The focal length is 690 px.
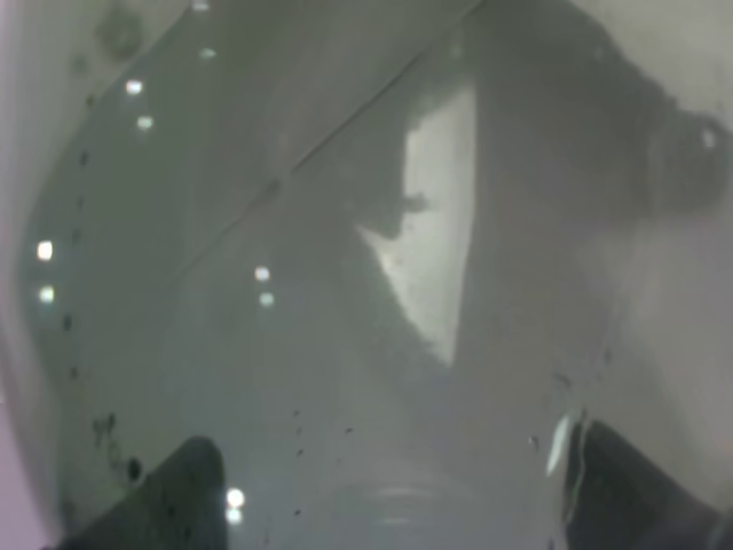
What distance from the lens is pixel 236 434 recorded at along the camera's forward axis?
0.161m

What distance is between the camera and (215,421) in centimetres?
16.2

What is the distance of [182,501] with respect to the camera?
0.098 meters

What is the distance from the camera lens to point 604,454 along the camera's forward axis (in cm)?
10.6

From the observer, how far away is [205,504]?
105 millimetres

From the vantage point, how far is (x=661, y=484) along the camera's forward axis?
3.68 inches

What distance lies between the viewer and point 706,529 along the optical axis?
8.4 cm

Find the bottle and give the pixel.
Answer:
[345, 345]
